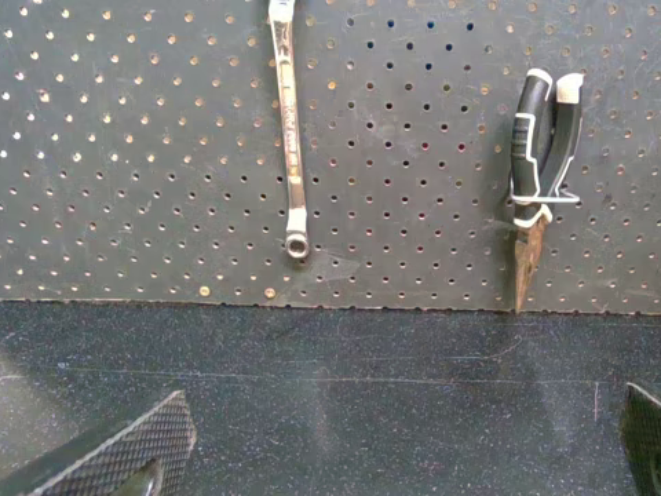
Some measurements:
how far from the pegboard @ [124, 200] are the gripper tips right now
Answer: around 31.6 centimetres
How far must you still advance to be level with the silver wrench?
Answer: around 22.1 centimetres
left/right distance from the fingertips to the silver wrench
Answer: left: 8.4 centimetres
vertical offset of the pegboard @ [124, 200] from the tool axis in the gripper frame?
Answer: down: 4.1 centimetres
